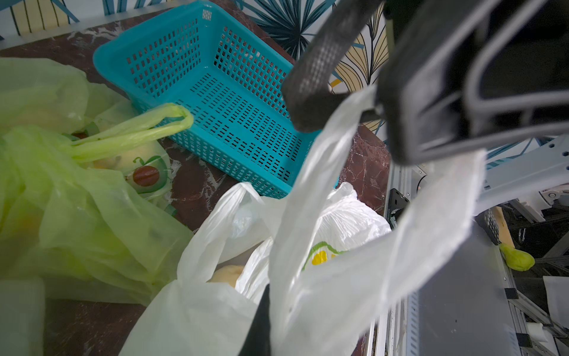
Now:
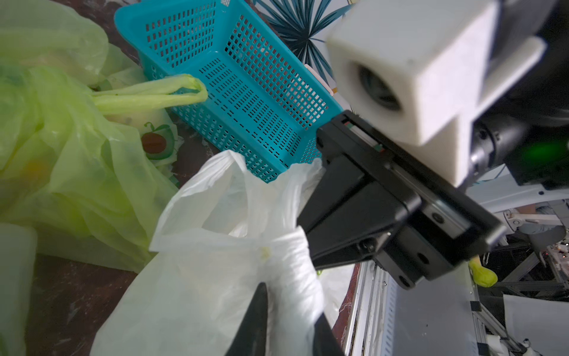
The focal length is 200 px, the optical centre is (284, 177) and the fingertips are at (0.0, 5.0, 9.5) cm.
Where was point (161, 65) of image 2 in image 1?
[143, 97]
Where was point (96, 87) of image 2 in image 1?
[83, 131]
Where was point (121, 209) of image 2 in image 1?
[116, 251]
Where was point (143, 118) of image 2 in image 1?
[132, 153]
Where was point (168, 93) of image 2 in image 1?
[150, 127]
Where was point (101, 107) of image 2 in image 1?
[84, 155]
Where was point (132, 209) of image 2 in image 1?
[128, 249]
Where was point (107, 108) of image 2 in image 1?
[90, 155]
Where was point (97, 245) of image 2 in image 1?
[103, 285]
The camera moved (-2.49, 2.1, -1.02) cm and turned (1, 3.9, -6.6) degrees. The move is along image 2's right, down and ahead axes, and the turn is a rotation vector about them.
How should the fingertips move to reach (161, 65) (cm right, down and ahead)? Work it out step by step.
In image 1: (143, 97)
Lens distortion: small
Corrected for the turn = (143, 97) rotated by (-1, -3.9, 6.6) degrees = (133, 80)
Parallax in x = 133 - 161 = -28 px
Pixels from centre = 133 - 284 = -151 px
Depth = (focal length · move right - pixels from centre · move ahead) / parallax = (200 · (-2.49) - (-151) · (-1.02)) / (-28) = (-498 - 154.02) / (-28) = -652.02 / (-28) = 23.3 cm
Right of the camera ≈ -14.3 cm
Down from the camera ≈ -12.3 cm
From the fingertips = (right, down, depth) - fingertips = (-14.3, -12.3, 23.3) - (0.0, 5.0, 9.5) = (-14.3, -17.3, 13.8) cm
Between the fingers? no
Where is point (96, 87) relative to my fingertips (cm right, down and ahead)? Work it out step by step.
In image 1: (83, 131)
Lens distortion: small
Corrected for the turn = (83, 131) rotated by (-1, -3.9, 6.6) degrees = (62, 106)
Parallax in x = 62 - 96 = -34 px
Pixels from centre = 62 - 284 = -222 px
Depth = (focal length · move right - pixels from centre · move ahead) / parallax = (200 · (-2.49) - (-222) · (-1.02)) / (-34) = (-498 - 226.44) / (-34) = -724.44 / (-34) = 21.3 cm
Right of the camera ≈ -20.1 cm
Down from the camera ≈ -9.0 cm
From the fingertips = (right, down, depth) - fingertips = (-20.1, -9.0, 21.3) - (0.0, 5.0, 9.5) = (-20.1, -14.0, 11.8) cm
Between the fingers? no
